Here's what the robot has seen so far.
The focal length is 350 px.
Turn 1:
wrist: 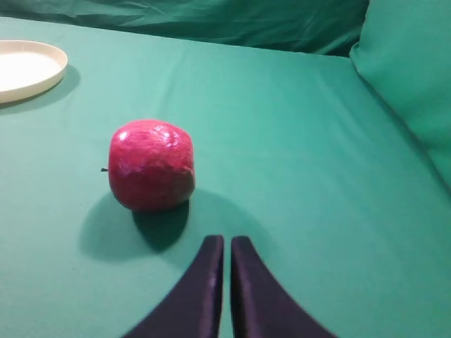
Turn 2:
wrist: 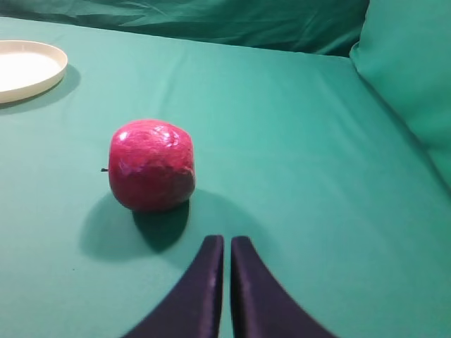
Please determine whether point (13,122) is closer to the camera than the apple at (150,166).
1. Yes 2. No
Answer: 2
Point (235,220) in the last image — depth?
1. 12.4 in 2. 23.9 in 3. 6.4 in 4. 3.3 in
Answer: 1
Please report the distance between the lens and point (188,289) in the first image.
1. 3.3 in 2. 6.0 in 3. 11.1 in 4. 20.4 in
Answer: 1
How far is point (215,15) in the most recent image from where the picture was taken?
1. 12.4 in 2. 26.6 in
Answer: 2
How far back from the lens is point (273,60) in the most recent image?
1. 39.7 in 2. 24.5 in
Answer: 2
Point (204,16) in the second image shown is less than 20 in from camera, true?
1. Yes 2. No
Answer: 2
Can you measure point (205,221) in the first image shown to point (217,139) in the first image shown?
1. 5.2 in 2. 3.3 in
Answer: 1
